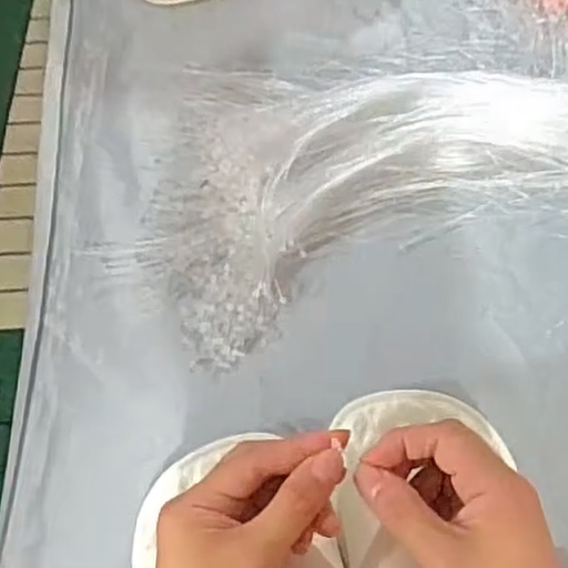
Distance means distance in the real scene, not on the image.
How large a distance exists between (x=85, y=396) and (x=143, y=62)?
29.8cm

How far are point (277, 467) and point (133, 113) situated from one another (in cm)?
36.8

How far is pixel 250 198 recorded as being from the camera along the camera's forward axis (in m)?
0.515

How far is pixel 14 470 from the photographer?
43.9 centimetres

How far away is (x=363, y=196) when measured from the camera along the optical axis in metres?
0.527

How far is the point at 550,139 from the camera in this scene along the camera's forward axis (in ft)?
1.791

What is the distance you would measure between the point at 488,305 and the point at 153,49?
1.160ft

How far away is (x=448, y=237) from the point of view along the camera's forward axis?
20.21 inches

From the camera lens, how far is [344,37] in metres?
0.639

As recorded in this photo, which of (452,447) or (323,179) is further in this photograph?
(323,179)

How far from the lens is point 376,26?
0.645 metres

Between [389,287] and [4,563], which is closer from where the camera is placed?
[4,563]

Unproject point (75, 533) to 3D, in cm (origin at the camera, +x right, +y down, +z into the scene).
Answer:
(-11.5, 13.9, 42.0)

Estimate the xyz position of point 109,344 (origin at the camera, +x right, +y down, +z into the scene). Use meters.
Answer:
(-0.110, 0.040, 0.490)

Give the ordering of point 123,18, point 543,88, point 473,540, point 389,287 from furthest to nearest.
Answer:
1. point 123,18
2. point 543,88
3. point 389,287
4. point 473,540

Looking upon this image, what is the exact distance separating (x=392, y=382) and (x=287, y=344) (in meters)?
0.072

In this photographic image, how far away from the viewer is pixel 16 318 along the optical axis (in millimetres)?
509

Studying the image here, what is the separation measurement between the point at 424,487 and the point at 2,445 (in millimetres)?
258

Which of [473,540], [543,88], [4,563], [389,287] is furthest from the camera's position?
[543,88]

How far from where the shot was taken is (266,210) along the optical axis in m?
0.507

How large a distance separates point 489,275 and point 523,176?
90 mm

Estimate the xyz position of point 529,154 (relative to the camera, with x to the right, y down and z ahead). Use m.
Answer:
(0.184, -0.097, 0.543)

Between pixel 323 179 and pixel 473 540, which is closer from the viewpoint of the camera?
pixel 473 540
